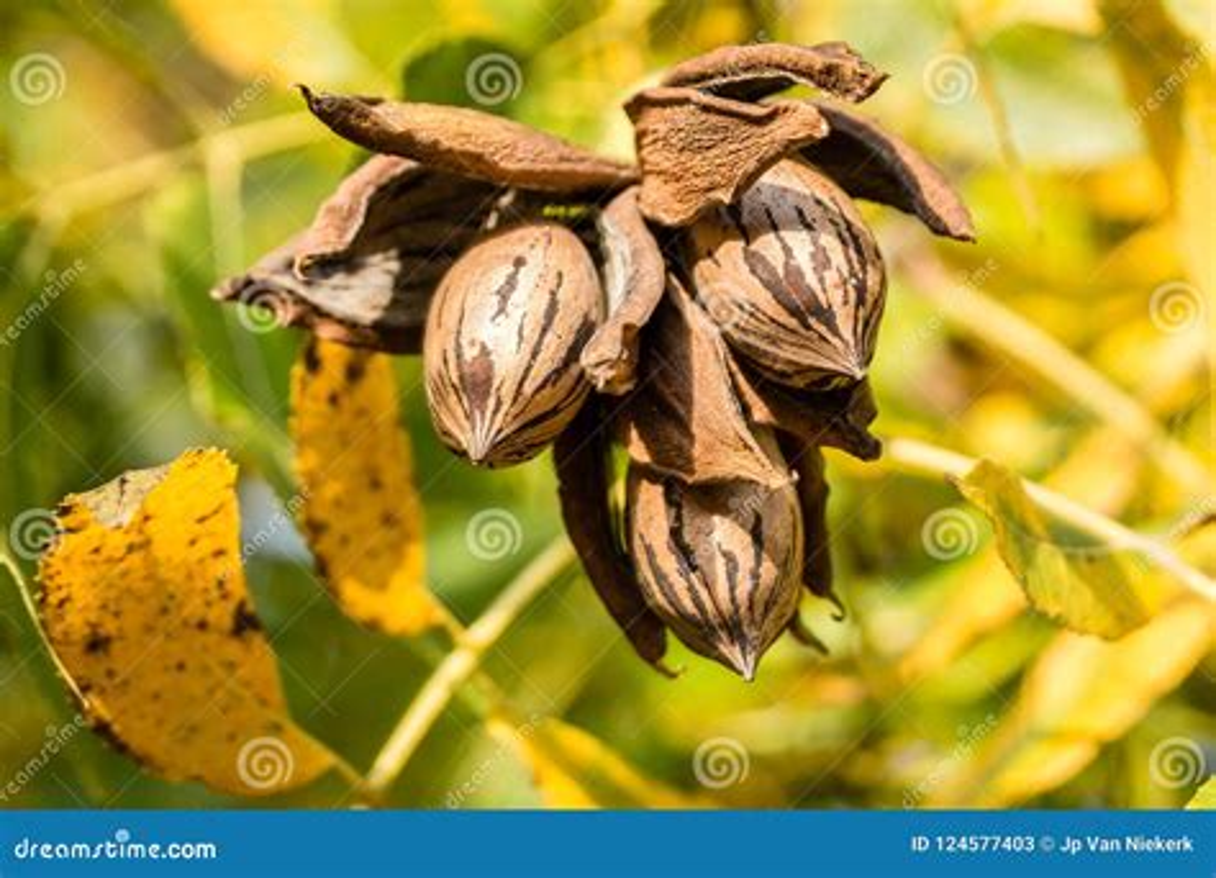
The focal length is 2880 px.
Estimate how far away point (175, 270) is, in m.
0.510
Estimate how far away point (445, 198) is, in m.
0.435
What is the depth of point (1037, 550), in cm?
46.1
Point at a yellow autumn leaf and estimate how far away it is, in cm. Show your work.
Location: (173, 630)
Edges: (109, 483), (244, 794)
Apparent size = sqrt((244 - 109)^2 + (794 - 483)^2) = 339 px
Physical size: about 5.5 cm
Depth = focal length * physical size / apparent size = 2880 * 5.5 / 339 = 46.7 cm
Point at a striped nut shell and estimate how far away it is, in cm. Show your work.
Location: (511, 342)
Edges: (475, 463), (545, 224)
Apparent size = sqrt((545 - 475)^2 + (463 - 224)^2) = 249 px
Physical size: about 3.5 cm
Depth = focal length * physical size / apparent size = 2880 * 3.5 / 249 = 40.5 cm
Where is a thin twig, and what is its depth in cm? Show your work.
Location: (465, 663)
Edges: (368, 789), (563, 537)
Apparent size = sqrt((563 - 368)^2 + (789 - 537)^2) = 319 px
Physical size: about 5.6 cm
Depth = focal length * physical size / apparent size = 2880 * 5.6 / 319 = 50.6 cm
